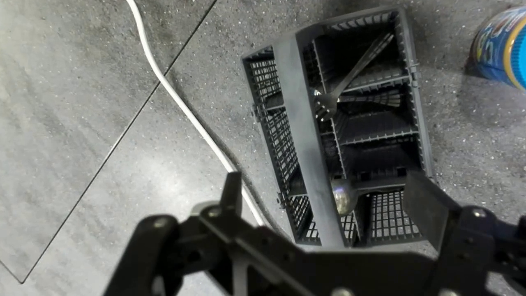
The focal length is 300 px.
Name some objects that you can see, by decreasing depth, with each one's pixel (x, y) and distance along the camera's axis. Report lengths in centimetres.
metal fork: [325, 105]; 26.1 cm
blue plastic container: [498, 52]; 24.4 cm

